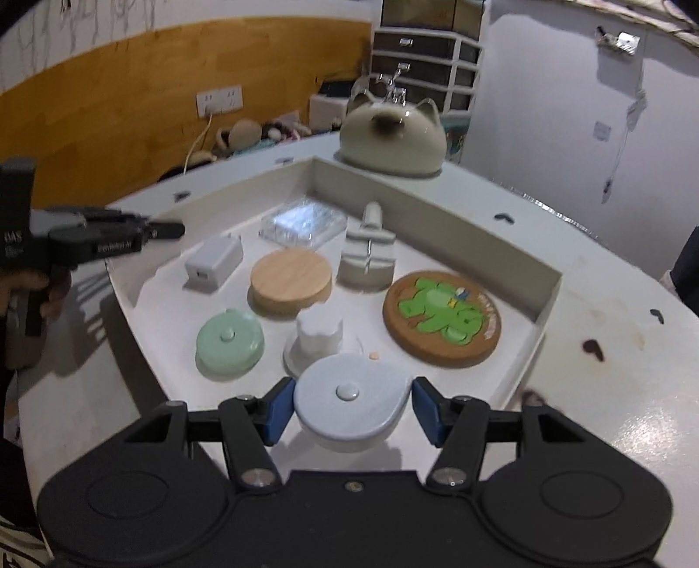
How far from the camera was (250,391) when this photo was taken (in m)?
0.20

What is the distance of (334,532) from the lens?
0.139ft

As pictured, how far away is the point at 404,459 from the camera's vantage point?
0.18 m

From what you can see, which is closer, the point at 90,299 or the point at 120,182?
the point at 90,299

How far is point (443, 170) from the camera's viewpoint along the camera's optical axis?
0.52 metres

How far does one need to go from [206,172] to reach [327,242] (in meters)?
0.30

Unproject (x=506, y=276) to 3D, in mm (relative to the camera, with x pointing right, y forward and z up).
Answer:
(137, 274, 24)

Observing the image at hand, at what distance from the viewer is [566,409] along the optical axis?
204mm

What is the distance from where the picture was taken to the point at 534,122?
2.774 feet

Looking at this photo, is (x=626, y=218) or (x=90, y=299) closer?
(x=90, y=299)

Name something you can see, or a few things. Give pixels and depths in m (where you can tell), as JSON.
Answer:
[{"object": "pale blue teardrop-shaped lid", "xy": [350, 404], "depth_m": 0.121}, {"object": "green frog coaster", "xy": [441, 317], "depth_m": 0.249}, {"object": "white tray", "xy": [546, 302]}, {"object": "white knob", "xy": [317, 334], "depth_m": 0.195}, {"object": "white charger", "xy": [214, 262], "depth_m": 0.258}, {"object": "wooden disc", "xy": [291, 273], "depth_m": 0.261}]

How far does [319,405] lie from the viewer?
12.0cm

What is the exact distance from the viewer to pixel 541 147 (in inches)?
34.36

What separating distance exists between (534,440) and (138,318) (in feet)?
0.95

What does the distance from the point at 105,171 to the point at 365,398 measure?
113.9 cm

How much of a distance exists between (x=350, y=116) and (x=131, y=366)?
466mm

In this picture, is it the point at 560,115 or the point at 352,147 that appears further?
the point at 560,115

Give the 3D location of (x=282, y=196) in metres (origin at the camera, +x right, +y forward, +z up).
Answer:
(-0.091, 0.374, 0.130)
